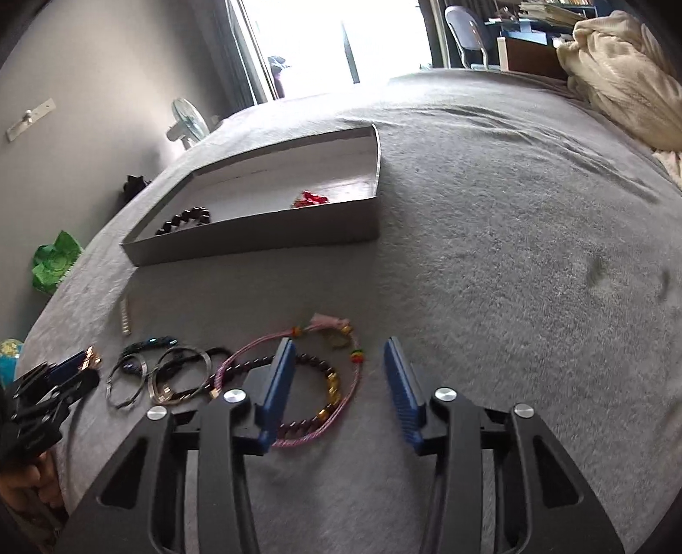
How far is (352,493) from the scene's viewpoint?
8.4 centimetres

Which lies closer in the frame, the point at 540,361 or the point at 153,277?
the point at 540,361

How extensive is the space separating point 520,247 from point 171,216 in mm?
407

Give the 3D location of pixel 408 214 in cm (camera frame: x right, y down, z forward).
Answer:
(5.4, -5.0, 20.4)

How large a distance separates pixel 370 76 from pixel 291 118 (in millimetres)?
2226

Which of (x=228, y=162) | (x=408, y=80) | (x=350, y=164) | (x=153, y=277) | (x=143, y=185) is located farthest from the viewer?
(x=143, y=185)

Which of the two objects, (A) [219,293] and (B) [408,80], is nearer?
(A) [219,293]

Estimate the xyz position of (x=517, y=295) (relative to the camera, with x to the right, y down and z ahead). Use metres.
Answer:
(0.103, 0.011, 0.131)

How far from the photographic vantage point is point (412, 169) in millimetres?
257

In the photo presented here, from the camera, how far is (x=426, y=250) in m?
0.173

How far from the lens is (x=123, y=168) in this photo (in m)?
1.141

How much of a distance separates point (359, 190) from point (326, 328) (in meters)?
0.152

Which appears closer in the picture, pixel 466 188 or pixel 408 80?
pixel 466 188

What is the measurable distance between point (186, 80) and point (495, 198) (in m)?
2.481

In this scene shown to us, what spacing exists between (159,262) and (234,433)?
9.89 inches

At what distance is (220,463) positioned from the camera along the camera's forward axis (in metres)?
0.048

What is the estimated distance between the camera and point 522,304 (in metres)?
0.127

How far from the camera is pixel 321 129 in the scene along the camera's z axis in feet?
1.470

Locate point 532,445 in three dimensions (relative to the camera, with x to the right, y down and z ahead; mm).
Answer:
(53, 46, 48)

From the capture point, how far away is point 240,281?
0.632ft

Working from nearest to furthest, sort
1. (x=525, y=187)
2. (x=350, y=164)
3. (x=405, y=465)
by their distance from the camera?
(x=405, y=465) → (x=525, y=187) → (x=350, y=164)

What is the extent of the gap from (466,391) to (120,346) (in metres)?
0.259

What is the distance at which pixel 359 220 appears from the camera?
180 millimetres
